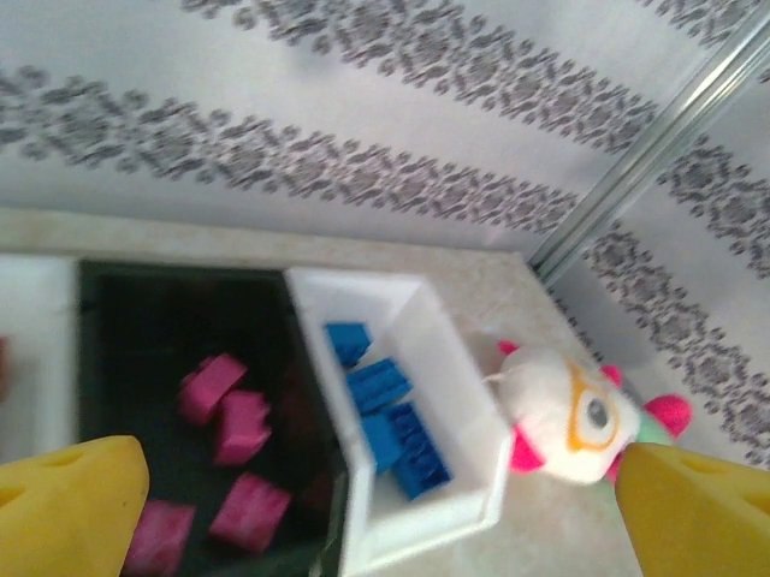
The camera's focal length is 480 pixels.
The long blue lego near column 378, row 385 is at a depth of 14.1 inches.
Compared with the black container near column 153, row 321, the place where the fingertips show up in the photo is lower.
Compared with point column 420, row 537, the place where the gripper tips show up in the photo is higher.
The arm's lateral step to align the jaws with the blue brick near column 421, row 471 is 1.1 inches right.
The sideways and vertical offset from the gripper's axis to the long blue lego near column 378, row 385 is 0.1 inches left and 5.8 inches down.
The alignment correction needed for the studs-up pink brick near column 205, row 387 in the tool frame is 4.1 inches left and 4.1 inches down.
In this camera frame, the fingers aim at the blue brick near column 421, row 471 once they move down.
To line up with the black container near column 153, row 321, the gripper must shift left.
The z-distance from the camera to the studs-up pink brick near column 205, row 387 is 11.1 inches.
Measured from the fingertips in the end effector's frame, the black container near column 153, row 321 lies 5.5 inches left, 2.8 inches down and 7.2 inches forward.
